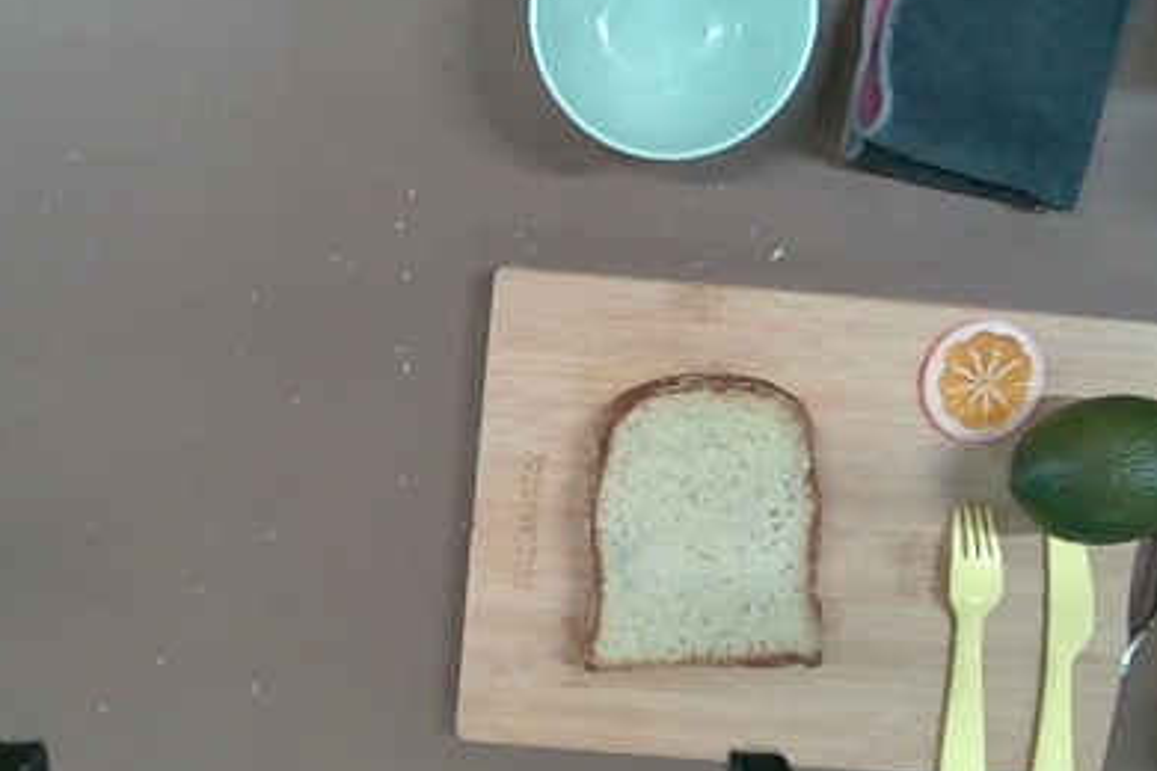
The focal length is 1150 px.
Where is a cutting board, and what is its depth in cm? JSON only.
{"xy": [574, 339], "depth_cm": 54.2}
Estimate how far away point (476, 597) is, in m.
0.56
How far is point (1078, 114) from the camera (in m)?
0.52
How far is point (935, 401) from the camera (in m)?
0.54
